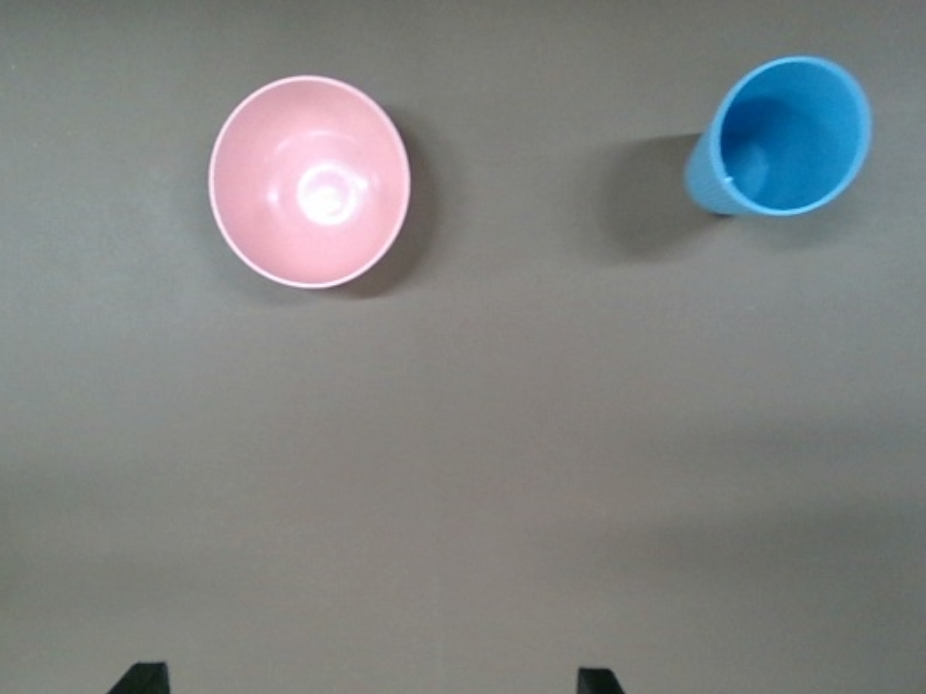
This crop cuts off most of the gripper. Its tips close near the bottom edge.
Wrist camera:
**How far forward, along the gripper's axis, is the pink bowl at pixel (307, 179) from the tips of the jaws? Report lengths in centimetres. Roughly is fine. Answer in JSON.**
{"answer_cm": 36}

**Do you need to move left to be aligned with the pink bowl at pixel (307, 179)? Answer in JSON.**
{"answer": true}

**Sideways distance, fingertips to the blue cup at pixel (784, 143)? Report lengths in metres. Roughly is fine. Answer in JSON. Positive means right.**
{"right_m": 0.25}

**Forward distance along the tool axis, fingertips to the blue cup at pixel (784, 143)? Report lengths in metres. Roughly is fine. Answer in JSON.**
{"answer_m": 0.31}

